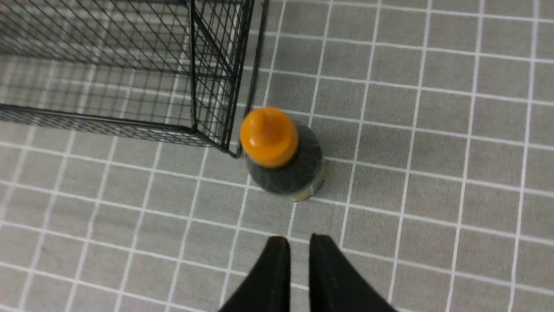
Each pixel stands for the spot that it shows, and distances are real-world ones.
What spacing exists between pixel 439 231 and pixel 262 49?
0.25 metres

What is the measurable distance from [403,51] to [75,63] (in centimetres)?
35.6

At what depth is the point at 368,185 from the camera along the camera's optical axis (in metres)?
0.37

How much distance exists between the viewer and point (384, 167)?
14.67 inches

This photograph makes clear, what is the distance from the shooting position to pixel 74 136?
1.391 ft

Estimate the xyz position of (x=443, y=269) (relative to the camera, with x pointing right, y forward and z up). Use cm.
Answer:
(14.0, 34.8, -9.4)

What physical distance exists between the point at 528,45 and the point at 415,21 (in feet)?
0.35

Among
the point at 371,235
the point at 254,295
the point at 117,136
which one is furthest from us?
the point at 117,136

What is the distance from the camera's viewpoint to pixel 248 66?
413 mm

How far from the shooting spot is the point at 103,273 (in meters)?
0.39

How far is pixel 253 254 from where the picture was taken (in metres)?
0.37

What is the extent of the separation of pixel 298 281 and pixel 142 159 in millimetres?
202

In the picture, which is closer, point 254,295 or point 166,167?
point 254,295

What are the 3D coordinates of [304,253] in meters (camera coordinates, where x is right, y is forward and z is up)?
(0.018, 0.368, -0.084)

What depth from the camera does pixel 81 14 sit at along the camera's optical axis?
0.45 meters

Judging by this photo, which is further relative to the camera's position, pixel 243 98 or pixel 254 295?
pixel 243 98

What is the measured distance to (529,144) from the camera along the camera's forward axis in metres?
0.36

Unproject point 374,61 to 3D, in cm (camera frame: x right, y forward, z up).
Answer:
(8.9, 39.5, 10.2)

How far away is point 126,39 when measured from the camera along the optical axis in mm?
437

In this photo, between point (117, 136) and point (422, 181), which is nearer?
point (422, 181)

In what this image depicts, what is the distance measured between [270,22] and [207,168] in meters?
0.17

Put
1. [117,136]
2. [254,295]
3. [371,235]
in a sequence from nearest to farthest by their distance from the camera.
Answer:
[254,295]
[371,235]
[117,136]
